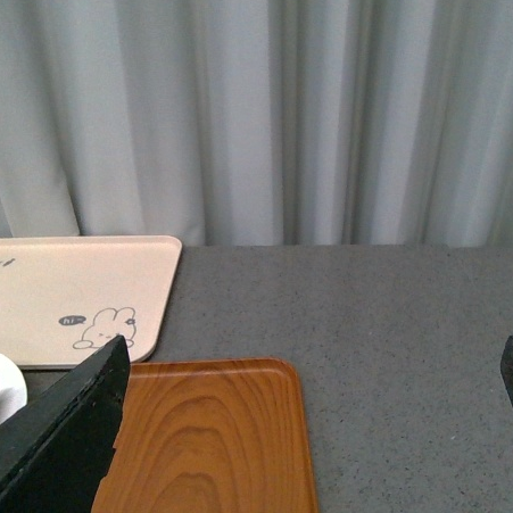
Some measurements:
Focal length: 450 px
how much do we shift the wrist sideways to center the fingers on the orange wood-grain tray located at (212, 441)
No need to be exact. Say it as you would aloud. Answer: Two inches left
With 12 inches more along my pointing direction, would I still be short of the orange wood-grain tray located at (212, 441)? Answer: No
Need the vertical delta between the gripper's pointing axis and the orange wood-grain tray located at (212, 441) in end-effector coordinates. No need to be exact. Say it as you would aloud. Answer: Eleven inches down
